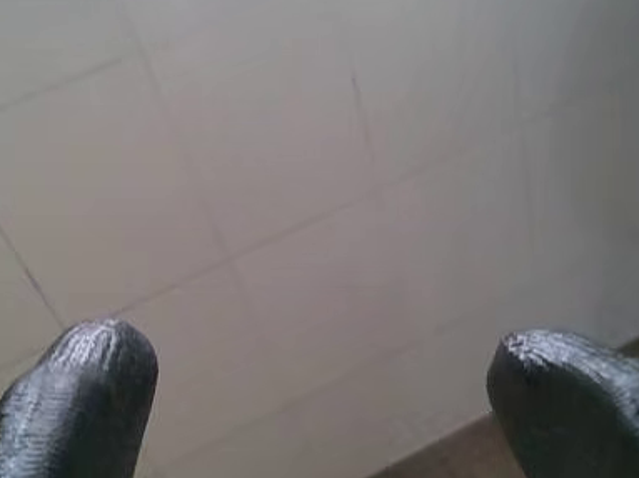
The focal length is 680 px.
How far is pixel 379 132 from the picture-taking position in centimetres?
72.9

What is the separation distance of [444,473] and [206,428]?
0.356m

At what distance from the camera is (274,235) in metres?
0.735

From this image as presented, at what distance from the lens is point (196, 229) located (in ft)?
2.273

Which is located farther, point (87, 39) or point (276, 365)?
point (276, 365)

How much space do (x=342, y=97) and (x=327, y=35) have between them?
6.4cm

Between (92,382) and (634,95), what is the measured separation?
2.948 ft

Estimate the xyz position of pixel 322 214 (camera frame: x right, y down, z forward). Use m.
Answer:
(0.003, -0.027, 0.747)

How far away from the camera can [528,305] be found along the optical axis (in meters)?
0.933

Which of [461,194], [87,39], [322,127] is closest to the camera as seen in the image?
[87,39]

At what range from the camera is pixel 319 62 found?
666 millimetres

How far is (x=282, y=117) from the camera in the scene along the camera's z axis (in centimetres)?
67.5

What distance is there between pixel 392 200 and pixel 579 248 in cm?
30.6

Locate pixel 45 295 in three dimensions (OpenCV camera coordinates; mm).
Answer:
(-272, 56, 661)

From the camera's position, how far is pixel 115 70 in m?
0.596

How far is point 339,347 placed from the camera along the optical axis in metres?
0.841

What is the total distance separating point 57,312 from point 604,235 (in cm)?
69.8

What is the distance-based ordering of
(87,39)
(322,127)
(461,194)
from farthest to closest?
(461,194)
(322,127)
(87,39)

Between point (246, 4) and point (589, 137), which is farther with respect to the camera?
point (589, 137)

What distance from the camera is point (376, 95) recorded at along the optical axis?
70.7cm

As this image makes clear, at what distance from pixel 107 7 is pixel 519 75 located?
1.473 feet

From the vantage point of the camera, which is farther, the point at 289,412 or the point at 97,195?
the point at 289,412

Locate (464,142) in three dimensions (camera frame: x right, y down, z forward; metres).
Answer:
(0.163, -0.108, 0.783)
